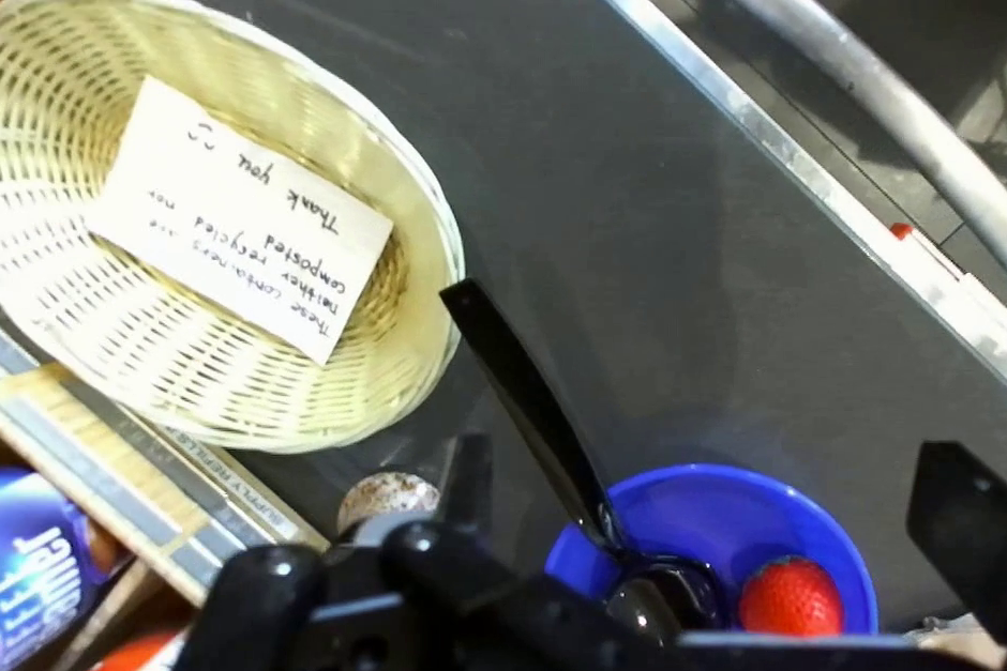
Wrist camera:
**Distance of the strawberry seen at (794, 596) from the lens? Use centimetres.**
33.7 cm

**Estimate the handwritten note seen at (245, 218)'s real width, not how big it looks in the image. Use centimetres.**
7.5 cm

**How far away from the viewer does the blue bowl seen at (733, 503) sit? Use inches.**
13.5 in

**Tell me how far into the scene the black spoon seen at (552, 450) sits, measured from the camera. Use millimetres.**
321 mm

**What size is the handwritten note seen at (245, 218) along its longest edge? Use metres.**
0.124 m

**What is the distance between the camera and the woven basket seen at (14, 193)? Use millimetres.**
347 mm

